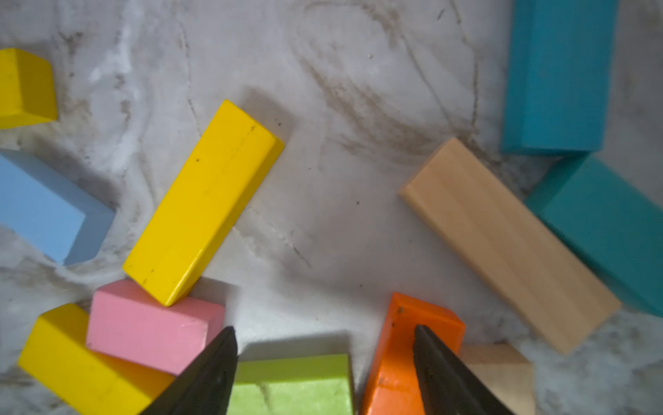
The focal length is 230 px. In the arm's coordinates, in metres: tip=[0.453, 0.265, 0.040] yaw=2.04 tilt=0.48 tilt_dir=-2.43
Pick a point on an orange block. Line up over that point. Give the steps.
Orange block: pixel (394, 354)
Spot straight below the gripper: (333, 315)
Offset right in the image ≈ 0.028 m
Offset up in the image ≈ -0.009 m
Image right, in the arm's axes = (cos(yaw), sin(yaw)) = (cos(2.04), sin(2.04)) = (-0.452, 0.892)
Image up, in the arm's axes = (-sin(yaw), cos(yaw)) = (-0.892, -0.452)
Move = offset right × image right + offset up × image up = 0.028 × (-0.452, 0.892) + (-0.009) × (-0.892, -0.452) = (-0.005, 0.029) m
New position = tip + move = (0.453, 0.265) + (-0.005, 0.029) = (0.448, 0.294) m
Length of the move = √((-0.005)² + 0.029²) = 0.029 m
Lined up to begin with (within 0.02 m)? 0.029 ≥ 0.02, so no
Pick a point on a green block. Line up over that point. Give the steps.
Green block: pixel (290, 384)
Spot straight below the gripper: (333, 315)
Offset right in the image ≈ -0.018 m
Offset up in the image ≈ -0.024 m
Image right, in the arm's axes = (cos(yaw), sin(yaw)) = (cos(2.04), sin(2.04)) = (-0.452, 0.892)
Image up, in the arm's axes = (-sin(yaw), cos(yaw)) = (-0.892, -0.452)
Move = offset right × image right + offset up × image up = -0.018 × (-0.452, 0.892) + (-0.024) × (-0.892, -0.452) = (0.030, -0.005) m
New position = tip + move = (0.453, 0.265) + (0.030, -0.005) = (0.483, 0.260) m
Length of the move = √(0.030² + (-0.005)²) = 0.030 m
Lined up to begin with (within 0.02 m)? 0.030 ≥ 0.02, so no
